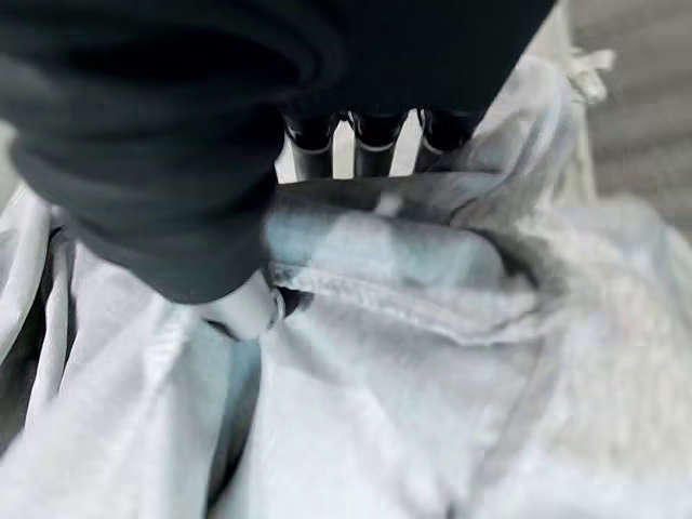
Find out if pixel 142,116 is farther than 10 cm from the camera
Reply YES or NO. NO.
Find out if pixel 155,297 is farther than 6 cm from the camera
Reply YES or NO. YES.
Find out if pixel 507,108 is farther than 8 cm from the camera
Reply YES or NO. YES.
